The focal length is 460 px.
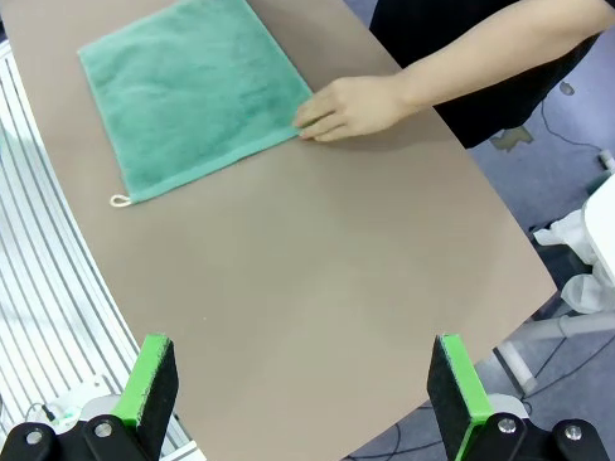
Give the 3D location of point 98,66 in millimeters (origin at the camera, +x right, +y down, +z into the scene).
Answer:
(-369, -293, 718)

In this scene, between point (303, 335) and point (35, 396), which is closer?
point (303, 335)

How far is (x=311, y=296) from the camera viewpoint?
2.129ft

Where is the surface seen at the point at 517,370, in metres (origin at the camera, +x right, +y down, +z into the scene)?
(0.762, 0.507, 1.483)

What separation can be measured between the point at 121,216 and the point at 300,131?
11.97 inches

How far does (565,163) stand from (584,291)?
2.772 ft

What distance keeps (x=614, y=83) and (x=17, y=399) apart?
271.5 centimetres

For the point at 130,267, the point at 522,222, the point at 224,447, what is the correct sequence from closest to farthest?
1. the point at 224,447
2. the point at 130,267
3. the point at 522,222

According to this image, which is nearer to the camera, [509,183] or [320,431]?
[320,431]

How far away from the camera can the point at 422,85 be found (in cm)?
59.2

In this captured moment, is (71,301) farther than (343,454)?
Yes

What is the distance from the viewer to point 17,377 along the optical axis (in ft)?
2.304

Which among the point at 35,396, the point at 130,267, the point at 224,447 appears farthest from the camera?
the point at 35,396

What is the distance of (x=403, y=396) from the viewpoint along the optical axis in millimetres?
623

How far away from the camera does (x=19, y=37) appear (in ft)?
2.381

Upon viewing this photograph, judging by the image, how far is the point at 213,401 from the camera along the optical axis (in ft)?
1.972

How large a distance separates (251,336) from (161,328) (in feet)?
0.424

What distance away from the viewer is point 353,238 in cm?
67.5

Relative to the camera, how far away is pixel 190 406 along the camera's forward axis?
59.6cm

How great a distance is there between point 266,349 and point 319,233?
18.5 cm

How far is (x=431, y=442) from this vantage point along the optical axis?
1454mm

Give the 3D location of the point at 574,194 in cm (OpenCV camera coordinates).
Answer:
(114.5, -15.1, 172.9)

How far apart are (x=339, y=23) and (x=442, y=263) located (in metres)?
0.464
